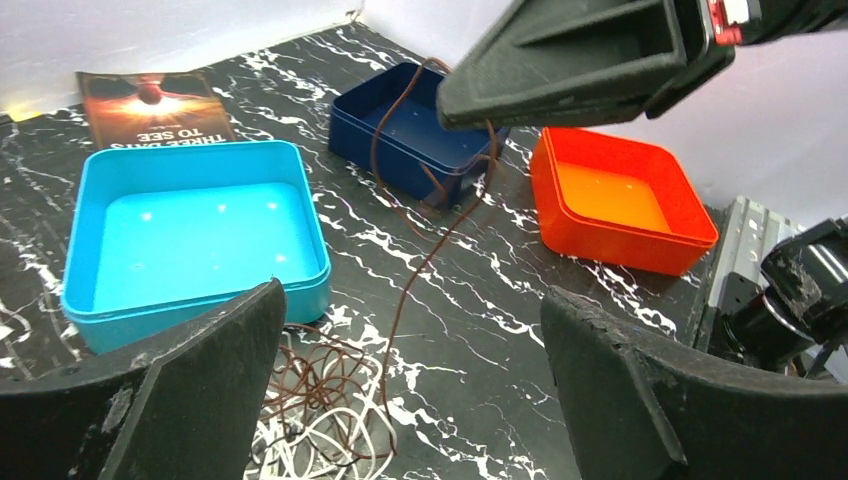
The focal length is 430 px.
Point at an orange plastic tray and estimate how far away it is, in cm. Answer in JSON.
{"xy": [655, 234], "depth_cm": 46.1}
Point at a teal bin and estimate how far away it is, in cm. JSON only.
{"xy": [195, 219], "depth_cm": 42.1}
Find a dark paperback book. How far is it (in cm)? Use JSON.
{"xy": [148, 109], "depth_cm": 50.9}
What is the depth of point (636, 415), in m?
0.09
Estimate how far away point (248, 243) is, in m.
0.41
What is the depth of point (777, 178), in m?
0.60
